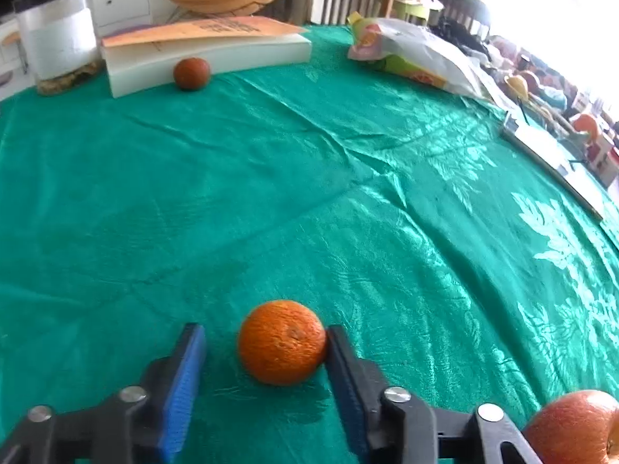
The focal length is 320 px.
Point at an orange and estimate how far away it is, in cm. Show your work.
Pixel: (282, 347)
Edge pixels: (237, 343), (326, 343)
Size in the image = 326 − 237 = 89 px
Real size ≈ 3.1 cm
Depth = focal length × real size / size in the image = 320 × 3.1 / 89 = 11.1 cm
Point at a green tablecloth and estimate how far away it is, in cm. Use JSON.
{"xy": [213, 196], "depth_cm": 17.3}
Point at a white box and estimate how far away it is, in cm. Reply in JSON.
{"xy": [207, 53], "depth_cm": 25.0}
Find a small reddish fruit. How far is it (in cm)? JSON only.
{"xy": [190, 73], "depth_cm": 23.4}
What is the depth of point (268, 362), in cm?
10.5
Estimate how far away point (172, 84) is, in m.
0.26
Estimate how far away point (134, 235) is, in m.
0.15
